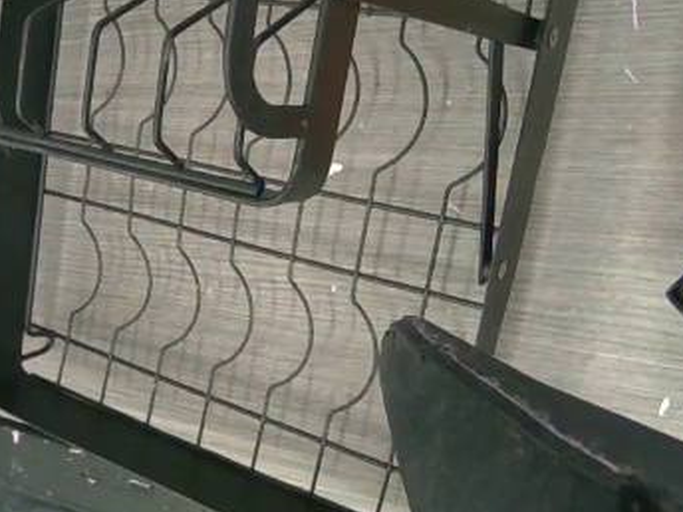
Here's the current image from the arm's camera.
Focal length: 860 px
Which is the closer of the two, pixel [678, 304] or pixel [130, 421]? pixel [678, 304]
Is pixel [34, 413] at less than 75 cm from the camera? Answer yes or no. yes
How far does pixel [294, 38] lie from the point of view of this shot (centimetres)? ~43.3 cm
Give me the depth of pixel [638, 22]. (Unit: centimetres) ~39.6 cm
